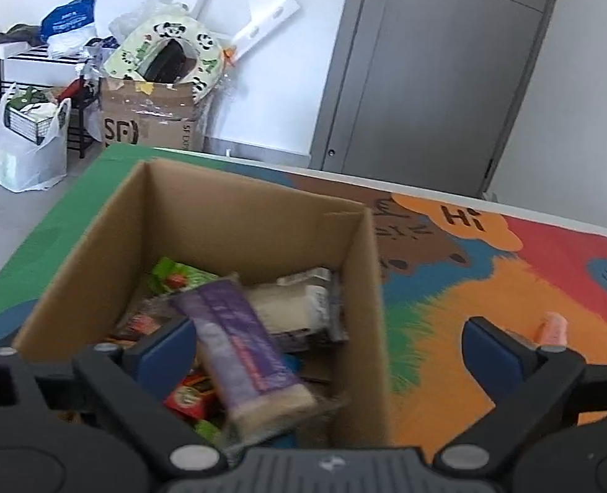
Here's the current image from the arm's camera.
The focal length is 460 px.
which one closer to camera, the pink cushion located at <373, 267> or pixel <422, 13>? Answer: I don't see a pink cushion.
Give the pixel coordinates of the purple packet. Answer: <243, 351>
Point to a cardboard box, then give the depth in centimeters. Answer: <218, 202>, 30 centimetres
